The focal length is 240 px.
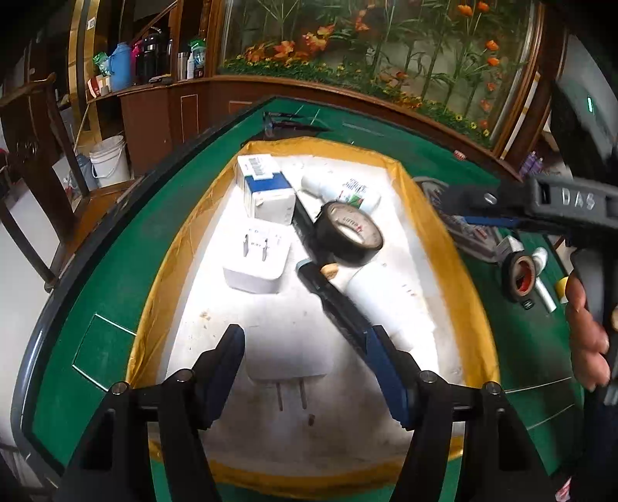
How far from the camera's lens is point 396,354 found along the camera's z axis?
89 millimetres

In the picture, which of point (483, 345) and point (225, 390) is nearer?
point (225, 390)

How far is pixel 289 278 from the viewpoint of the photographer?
0.169 meters

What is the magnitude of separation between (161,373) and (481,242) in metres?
0.374

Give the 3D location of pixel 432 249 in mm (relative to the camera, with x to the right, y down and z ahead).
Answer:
(109, -16, 183)

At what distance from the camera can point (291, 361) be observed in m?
0.131

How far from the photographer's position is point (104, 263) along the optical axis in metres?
0.146

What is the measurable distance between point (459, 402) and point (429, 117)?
57.50 inches

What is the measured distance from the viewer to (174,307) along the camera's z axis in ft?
0.403

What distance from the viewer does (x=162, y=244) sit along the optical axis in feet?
0.560

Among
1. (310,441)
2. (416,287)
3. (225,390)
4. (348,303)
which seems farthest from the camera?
(416,287)

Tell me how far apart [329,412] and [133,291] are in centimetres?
15.5

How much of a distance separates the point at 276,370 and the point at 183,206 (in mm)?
173

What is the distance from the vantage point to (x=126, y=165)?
1.243 m

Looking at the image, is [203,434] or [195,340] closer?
[203,434]

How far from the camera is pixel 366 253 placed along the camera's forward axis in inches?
6.80

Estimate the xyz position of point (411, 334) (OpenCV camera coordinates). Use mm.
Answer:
(62, 39, 124)

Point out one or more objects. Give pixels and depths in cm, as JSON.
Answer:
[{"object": "yellow-rimmed white tray", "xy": [474, 309], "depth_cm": 12.3}, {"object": "white square plug adapter", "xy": [288, 356], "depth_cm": 13.3}]
